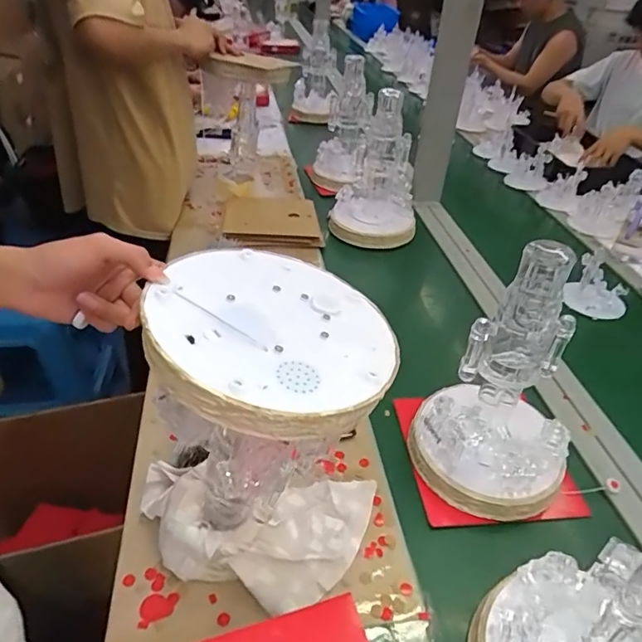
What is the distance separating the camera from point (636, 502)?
0.680m

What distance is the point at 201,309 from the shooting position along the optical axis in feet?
1.329

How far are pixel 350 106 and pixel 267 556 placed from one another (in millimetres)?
1304

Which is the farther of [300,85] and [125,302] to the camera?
[300,85]

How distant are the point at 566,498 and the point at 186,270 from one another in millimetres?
602

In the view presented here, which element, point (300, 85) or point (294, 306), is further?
point (300, 85)

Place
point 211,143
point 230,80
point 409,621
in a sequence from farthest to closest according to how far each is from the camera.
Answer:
point 211,143 > point 230,80 > point 409,621

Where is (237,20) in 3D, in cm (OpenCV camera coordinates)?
(-37.7, -136.0, 228.8)

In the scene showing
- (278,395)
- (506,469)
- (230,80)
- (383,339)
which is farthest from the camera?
(230,80)

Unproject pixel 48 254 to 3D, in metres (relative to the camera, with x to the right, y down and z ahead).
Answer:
(-0.213, -0.052, 0.395)

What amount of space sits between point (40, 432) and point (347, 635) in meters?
1.161

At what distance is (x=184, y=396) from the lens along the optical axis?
0.358 meters

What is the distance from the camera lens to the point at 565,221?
1.391 m

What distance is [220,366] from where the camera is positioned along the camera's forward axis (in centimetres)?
36.1

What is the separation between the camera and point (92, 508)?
1295mm

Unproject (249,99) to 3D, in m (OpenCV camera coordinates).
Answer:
(-0.181, -0.557, 1.274)

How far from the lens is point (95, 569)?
2.886 feet

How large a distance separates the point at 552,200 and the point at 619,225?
0.684ft

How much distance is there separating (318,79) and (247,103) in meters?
1.016

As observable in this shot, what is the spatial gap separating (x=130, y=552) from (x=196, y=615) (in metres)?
0.112

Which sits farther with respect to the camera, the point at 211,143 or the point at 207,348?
the point at 211,143

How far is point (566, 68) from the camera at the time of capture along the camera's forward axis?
5.706ft

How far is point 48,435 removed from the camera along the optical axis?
4.418ft
